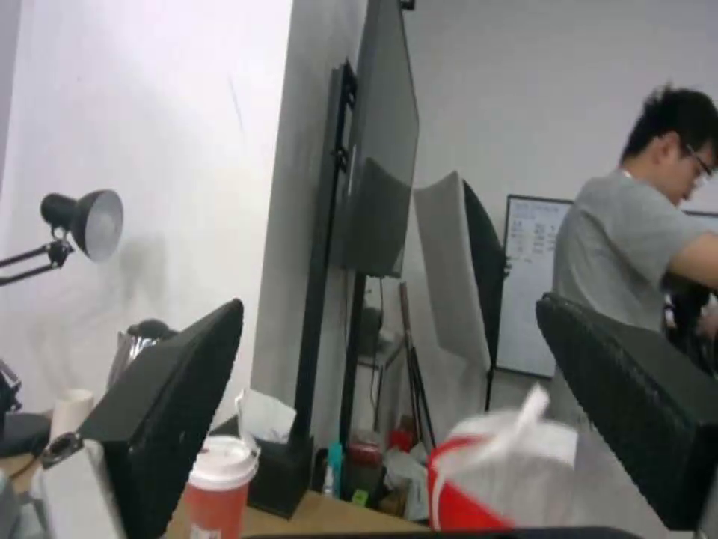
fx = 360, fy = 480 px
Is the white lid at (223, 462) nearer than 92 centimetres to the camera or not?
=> Yes
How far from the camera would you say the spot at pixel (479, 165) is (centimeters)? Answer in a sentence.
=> The spot at pixel (479, 165) sits about 300 centimetres away.
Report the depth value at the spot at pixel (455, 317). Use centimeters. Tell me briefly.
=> Close to 185 centimetres.
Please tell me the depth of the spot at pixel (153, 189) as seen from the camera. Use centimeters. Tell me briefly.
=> Roughly 96 centimetres.
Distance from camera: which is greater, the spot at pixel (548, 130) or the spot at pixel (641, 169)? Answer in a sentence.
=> The spot at pixel (548, 130), it's more distant.
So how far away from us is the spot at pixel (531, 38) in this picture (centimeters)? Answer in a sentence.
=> It's roughly 294 centimetres from the lens.
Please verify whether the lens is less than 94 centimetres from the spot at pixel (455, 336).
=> No
